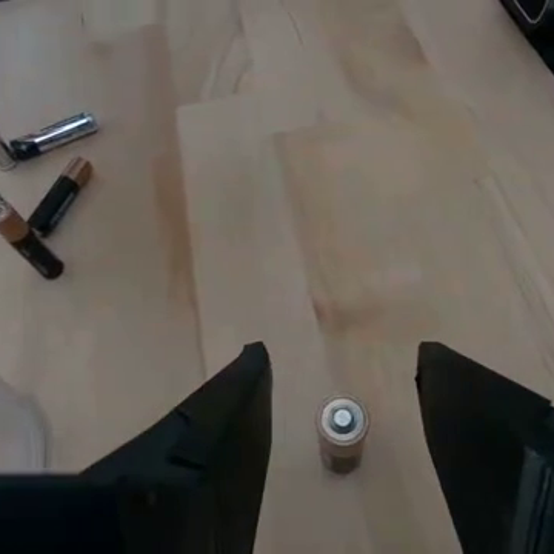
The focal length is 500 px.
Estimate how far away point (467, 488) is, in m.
0.081
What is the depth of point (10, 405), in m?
0.191
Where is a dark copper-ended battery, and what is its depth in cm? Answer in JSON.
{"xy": [343, 416], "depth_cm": 13.0}
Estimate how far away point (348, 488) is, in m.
0.167
